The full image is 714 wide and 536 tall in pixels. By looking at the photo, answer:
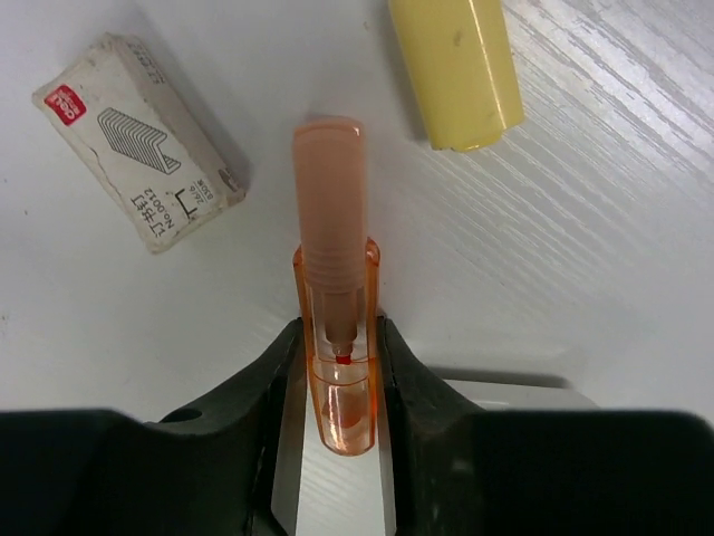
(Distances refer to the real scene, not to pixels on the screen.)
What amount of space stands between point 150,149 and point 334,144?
50 millimetres

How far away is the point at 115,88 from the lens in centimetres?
11.1

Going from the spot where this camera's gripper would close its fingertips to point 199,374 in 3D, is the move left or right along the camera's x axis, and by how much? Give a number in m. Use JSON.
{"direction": "left", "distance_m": 0.056}

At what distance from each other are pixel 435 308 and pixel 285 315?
51 millimetres

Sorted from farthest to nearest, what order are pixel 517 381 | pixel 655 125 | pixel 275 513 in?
1. pixel 517 381
2. pixel 655 125
3. pixel 275 513

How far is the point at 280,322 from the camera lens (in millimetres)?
154

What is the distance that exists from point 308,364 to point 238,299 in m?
0.03

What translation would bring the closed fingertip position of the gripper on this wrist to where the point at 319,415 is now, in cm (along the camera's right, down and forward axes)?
(-0.9, 3.1, 0.5)

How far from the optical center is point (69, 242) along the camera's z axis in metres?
0.15

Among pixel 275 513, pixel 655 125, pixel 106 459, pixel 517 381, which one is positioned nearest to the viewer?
pixel 106 459

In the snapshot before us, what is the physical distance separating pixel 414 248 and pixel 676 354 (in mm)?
93

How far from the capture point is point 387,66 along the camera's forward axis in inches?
4.57

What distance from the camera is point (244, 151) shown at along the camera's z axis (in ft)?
0.43

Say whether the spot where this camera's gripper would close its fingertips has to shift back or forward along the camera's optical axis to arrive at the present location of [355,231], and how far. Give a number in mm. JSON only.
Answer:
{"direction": "back", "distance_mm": 25}

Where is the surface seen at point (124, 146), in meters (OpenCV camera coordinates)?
(-0.063, -0.033, 0.117)

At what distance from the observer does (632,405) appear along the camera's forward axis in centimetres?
15.2

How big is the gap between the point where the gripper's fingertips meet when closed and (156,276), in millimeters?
67

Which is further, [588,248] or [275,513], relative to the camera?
[588,248]

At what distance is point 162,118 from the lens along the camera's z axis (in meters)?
0.11

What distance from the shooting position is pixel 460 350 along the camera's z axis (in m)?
0.15

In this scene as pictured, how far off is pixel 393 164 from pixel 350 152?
1.7 cm

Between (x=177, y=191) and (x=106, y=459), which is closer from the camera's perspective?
(x=106, y=459)

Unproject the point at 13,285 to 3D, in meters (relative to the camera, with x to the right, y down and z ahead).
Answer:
(-0.127, 0.005, 0.161)

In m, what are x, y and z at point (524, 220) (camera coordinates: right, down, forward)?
(0.049, -0.015, 0.129)

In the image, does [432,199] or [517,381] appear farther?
[517,381]

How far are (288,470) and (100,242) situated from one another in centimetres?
10.3

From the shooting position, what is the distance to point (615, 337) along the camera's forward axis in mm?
142
